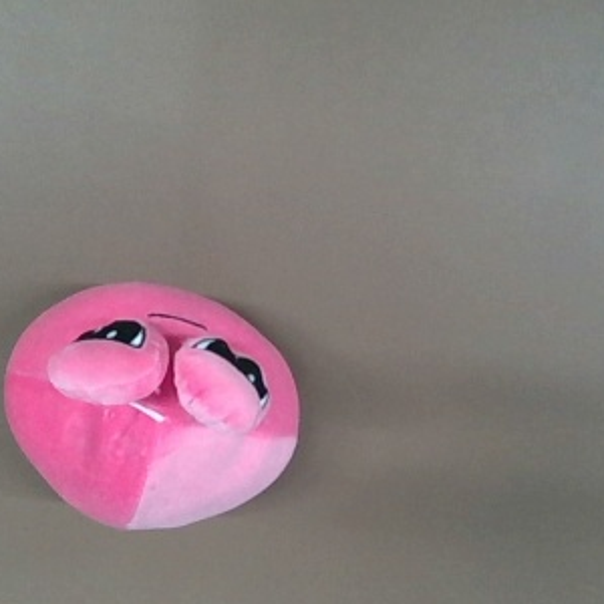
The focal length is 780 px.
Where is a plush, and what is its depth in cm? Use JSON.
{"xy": [152, 405], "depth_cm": 42.3}
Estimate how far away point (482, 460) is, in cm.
58.8
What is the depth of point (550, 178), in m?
0.542
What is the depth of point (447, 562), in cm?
60.7
